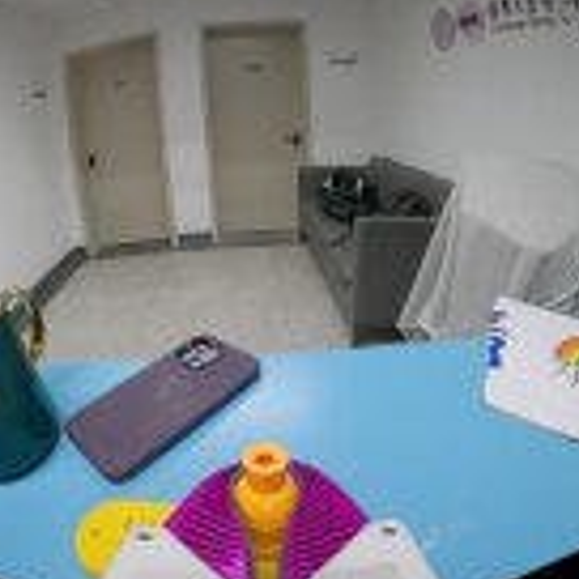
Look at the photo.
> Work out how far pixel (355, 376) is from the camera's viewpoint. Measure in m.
0.32 m.
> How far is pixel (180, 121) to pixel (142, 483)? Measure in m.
3.31 m.
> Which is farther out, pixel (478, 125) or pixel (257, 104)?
Pixel (257, 104).
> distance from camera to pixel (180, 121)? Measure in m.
2.96 m.
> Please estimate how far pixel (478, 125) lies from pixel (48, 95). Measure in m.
3.46 m.
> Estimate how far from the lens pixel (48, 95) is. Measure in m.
2.55 m.
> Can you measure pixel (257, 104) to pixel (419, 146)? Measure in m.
1.50 m.
